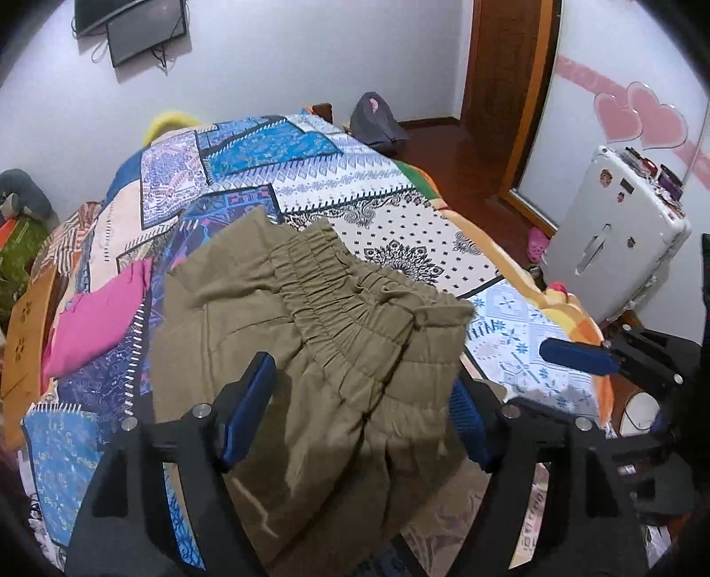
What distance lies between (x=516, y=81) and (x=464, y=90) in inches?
20.71

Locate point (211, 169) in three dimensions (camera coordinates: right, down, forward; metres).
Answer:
(-0.310, -0.253, 0.490)

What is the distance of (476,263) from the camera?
0.33 m

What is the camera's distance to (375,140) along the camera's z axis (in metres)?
1.39

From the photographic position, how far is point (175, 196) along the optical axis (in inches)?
18.07

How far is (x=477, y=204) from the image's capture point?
1.26m

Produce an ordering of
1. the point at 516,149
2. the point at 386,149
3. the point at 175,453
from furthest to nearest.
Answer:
1. the point at 386,149
2. the point at 516,149
3. the point at 175,453

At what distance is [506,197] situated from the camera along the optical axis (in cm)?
120.2

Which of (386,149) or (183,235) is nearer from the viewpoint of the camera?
(183,235)

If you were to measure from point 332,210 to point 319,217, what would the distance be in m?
0.03

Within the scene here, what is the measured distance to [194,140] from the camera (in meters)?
0.55

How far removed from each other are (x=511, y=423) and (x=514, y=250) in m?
1.22

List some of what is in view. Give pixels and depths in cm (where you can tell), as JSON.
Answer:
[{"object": "patchwork bedspread", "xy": [399, 195], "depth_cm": 41.1}, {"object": "wooden board", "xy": [26, 328]}, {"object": "white case", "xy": [621, 239]}, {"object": "pink cloth", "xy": [97, 310]}, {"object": "grey bag", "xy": [377, 124], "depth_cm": 136.9}]

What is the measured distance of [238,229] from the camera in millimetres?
280

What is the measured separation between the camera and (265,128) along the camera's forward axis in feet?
1.78

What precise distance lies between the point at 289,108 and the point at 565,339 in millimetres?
1655

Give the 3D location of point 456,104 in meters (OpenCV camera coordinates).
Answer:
(0.842, -1.523, 1.796)

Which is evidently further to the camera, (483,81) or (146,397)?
(483,81)
